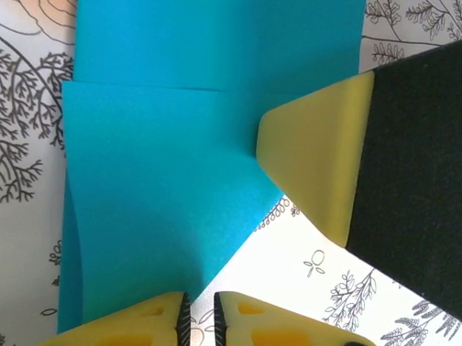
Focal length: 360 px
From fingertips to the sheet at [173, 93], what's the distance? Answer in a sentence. The Euclidean distance from the gripper fingertips to the sheet at [173, 93] is 5.6 cm.
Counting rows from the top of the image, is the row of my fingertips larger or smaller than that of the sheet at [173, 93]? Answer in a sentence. The row number is larger for the fingertips.
